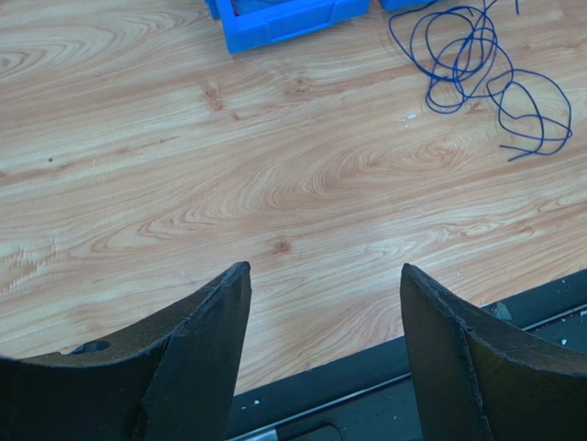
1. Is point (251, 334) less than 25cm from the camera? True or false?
false
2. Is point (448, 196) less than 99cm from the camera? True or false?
true
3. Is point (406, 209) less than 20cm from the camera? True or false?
false
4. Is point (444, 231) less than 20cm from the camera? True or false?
false
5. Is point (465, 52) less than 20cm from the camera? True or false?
false
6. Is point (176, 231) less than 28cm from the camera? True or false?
false
